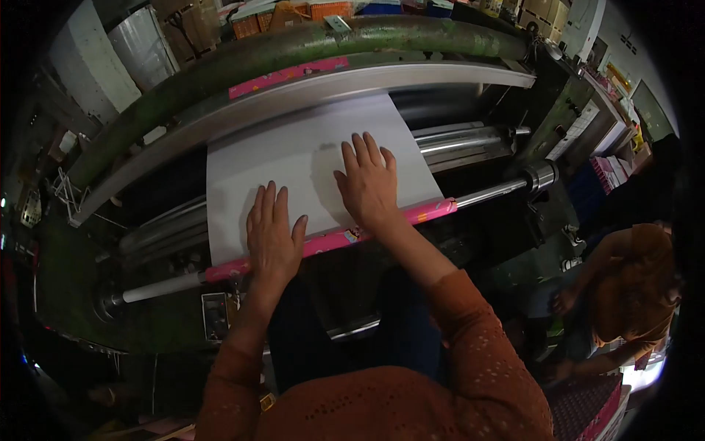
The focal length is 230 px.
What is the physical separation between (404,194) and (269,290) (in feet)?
0.95

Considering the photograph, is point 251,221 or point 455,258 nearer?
point 251,221

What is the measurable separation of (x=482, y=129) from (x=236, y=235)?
62.5cm

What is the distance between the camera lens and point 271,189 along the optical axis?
34.2 centimetres

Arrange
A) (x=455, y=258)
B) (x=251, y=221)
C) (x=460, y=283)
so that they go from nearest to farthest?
(x=460, y=283) → (x=251, y=221) → (x=455, y=258)

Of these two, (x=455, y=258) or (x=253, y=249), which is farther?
(x=455, y=258)

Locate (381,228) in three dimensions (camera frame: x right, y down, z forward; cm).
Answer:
(4.1, 1.1, 31.4)

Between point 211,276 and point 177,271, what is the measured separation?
546mm

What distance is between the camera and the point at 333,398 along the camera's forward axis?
0.696 ft

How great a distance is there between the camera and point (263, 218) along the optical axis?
12.59 inches

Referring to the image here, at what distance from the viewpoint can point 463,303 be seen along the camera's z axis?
0.892 ft

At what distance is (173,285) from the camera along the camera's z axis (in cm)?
31.5

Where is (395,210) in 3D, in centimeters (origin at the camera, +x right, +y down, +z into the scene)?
(6.4, -1.5, 33.2)

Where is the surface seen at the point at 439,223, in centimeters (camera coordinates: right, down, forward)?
(32.7, 1.2, 81.0)

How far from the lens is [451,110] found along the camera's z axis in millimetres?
533

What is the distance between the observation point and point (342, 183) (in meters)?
0.34

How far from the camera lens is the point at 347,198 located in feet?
1.12

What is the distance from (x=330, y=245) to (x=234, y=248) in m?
0.19

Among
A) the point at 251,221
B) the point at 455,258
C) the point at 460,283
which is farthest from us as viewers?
the point at 455,258

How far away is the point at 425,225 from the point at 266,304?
0.67 m

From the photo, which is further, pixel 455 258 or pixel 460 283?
pixel 455 258

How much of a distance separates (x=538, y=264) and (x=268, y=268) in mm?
1567

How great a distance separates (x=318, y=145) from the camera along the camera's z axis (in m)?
0.44
